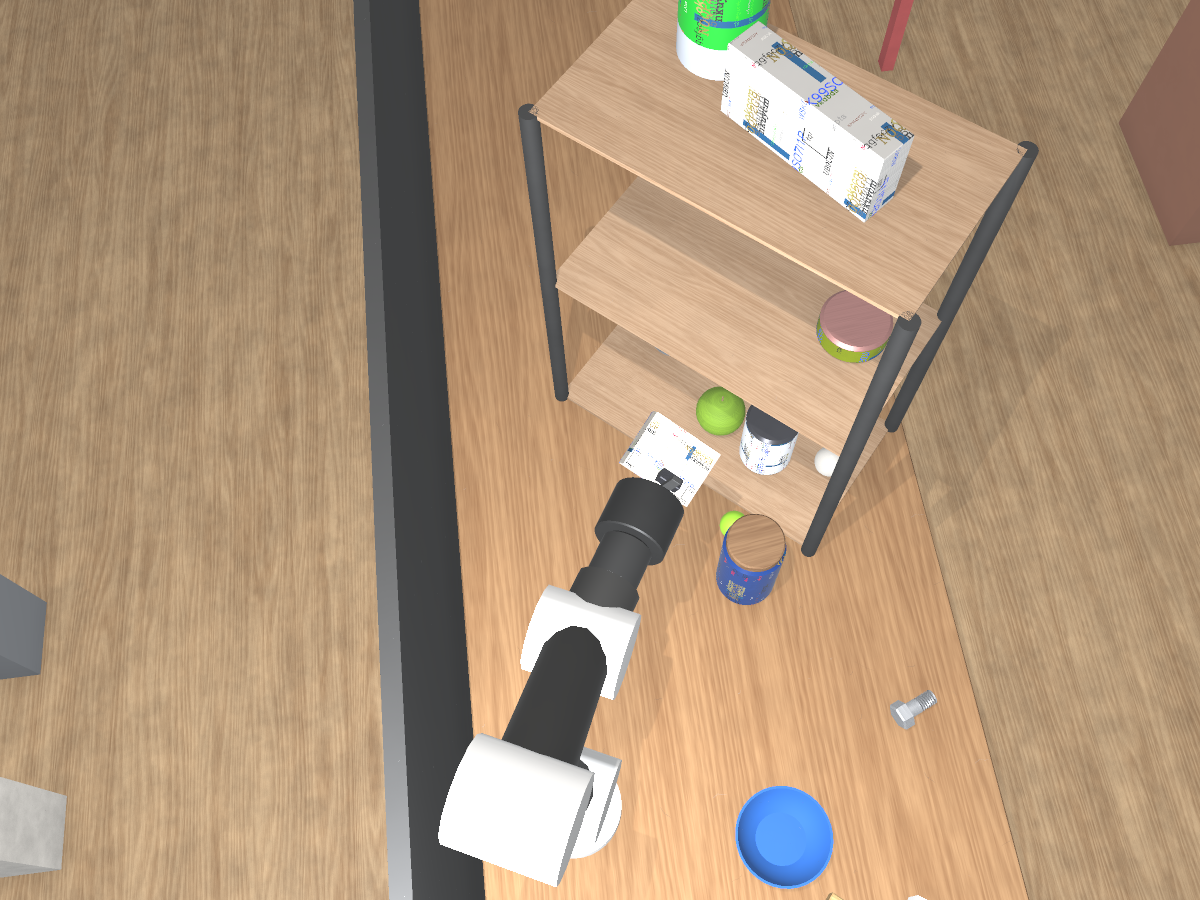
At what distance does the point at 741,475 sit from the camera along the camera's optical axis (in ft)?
5.127

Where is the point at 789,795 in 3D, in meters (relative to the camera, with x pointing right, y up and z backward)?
(0.234, -0.427, -1.361)

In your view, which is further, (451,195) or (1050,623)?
(1050,623)

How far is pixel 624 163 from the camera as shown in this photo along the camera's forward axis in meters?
1.053

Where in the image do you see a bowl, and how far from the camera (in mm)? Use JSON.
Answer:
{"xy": [784, 837], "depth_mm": 1360}

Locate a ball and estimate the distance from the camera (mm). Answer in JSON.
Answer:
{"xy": [825, 462], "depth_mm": 1526}

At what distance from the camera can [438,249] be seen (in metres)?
1.744

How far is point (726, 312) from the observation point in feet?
4.359

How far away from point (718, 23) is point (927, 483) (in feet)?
4.888

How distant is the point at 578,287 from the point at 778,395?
0.916 feet

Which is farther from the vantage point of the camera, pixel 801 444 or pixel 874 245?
pixel 801 444

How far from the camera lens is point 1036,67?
9.140ft

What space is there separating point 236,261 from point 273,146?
34.4 cm

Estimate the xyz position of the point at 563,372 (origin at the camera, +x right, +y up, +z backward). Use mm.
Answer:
(-51, 109, -1550)

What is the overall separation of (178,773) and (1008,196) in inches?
70.92

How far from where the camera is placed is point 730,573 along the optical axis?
140.2 cm

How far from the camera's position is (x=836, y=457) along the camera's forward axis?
60.04 inches

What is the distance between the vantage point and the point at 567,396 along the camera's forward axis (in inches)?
63.78

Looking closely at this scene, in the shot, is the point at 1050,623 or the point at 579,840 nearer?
the point at 579,840
